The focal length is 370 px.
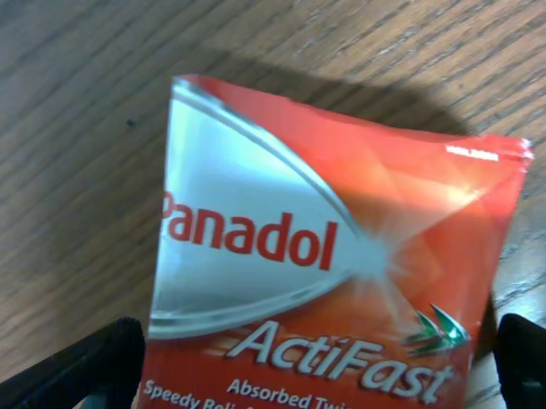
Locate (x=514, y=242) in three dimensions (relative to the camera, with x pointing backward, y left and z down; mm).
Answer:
(-95, -66, 10)

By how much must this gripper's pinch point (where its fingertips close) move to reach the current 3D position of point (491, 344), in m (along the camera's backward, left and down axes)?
(-0.001, -0.051, 0.005)

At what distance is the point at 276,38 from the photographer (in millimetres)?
107

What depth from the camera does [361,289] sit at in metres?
0.071

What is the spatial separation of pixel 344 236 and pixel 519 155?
1.52 inches

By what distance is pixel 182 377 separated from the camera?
0.076 meters

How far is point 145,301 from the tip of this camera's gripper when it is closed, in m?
0.055

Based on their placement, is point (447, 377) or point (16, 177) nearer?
point (447, 377)

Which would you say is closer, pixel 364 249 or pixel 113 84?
pixel 364 249

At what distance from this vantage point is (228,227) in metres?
0.074

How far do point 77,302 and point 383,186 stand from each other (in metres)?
0.107

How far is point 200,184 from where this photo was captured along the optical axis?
74 millimetres

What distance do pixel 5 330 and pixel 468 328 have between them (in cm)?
14.5

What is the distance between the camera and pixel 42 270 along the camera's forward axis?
128mm

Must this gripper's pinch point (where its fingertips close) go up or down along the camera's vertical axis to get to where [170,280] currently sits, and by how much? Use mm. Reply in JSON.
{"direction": "up", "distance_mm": 19}

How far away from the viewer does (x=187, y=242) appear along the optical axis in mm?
75

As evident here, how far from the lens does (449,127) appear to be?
96 mm

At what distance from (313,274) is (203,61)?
74mm

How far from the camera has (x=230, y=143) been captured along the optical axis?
0.241 ft

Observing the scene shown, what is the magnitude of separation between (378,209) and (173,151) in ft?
0.137

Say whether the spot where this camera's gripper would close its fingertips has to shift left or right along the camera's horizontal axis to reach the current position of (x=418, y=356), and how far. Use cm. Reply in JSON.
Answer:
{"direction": "right", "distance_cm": 2.0}

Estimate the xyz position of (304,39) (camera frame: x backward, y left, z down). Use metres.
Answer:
(-0.105, -0.009, -0.047)

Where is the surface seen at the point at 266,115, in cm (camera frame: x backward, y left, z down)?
(-7.3, 0.1, -1.8)

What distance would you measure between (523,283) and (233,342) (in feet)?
0.259

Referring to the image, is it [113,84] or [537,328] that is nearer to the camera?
[537,328]
